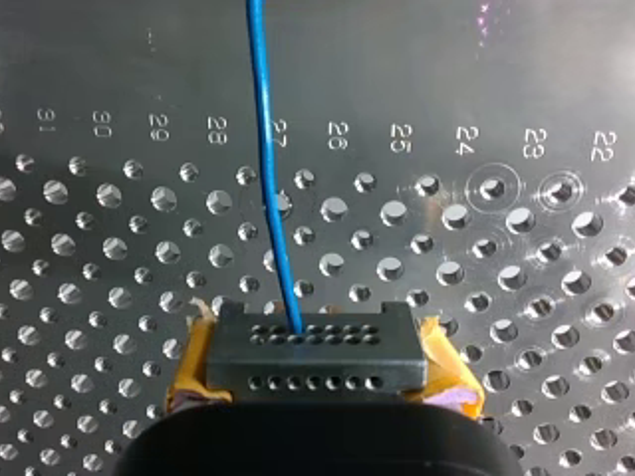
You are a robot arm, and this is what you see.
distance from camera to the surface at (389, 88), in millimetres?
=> 185 millimetres.
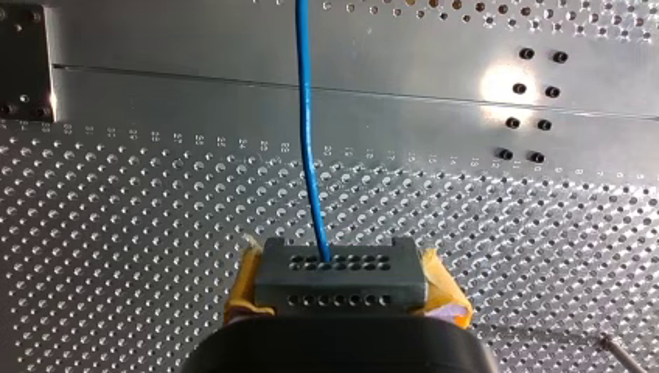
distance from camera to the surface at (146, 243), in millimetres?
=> 467 millimetres.
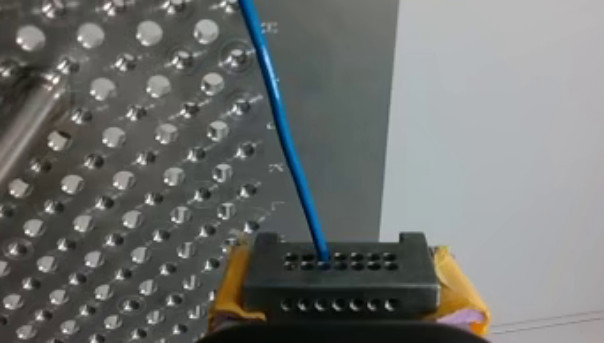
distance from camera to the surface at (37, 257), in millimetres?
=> 241 millimetres.
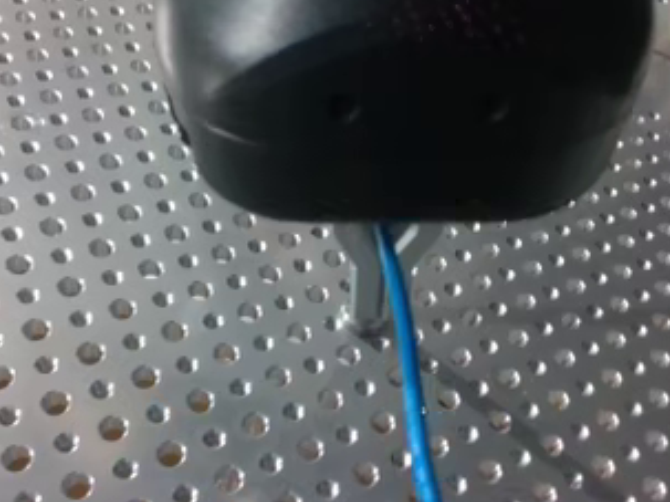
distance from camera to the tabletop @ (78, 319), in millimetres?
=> 235 millimetres.
